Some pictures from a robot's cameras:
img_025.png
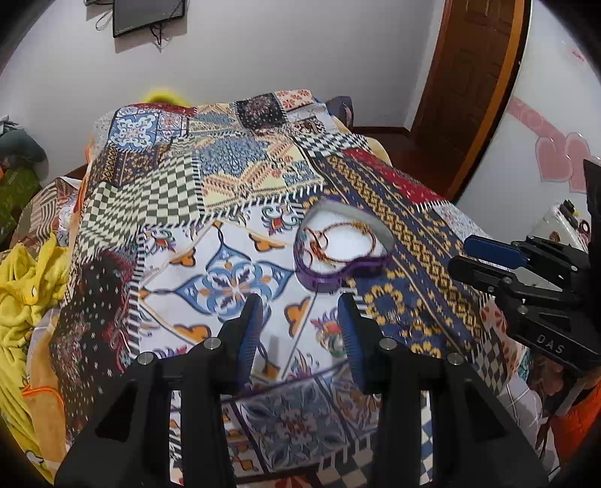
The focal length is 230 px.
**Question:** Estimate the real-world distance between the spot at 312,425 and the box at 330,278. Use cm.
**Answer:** about 12.3 cm

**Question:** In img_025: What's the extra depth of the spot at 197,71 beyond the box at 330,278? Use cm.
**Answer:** about 74.2 cm

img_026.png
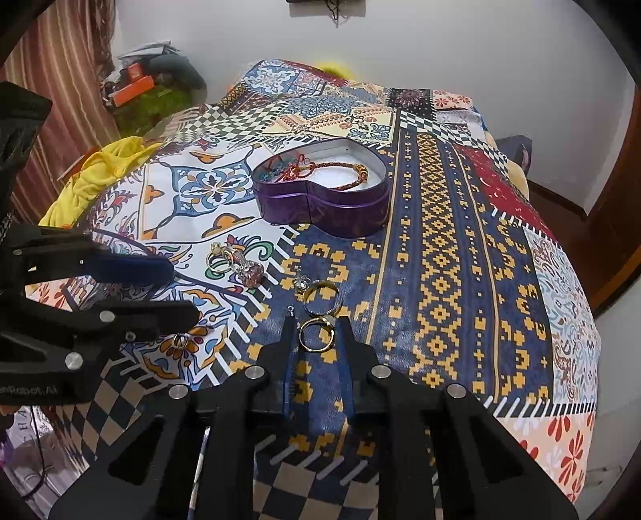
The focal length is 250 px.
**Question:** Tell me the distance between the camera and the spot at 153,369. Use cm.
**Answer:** about 10.4 cm

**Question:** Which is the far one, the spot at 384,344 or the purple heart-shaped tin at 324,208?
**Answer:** the purple heart-shaped tin at 324,208

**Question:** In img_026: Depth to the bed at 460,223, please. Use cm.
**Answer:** about 15.9 cm

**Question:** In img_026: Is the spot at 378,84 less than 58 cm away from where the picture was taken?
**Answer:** no

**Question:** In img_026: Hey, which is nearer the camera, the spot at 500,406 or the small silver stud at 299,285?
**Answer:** the spot at 500,406

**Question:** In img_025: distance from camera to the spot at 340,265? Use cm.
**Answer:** about 20.6 cm

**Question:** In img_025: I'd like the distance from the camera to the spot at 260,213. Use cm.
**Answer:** about 27.8 cm

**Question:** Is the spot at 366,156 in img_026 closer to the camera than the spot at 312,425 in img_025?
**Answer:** no

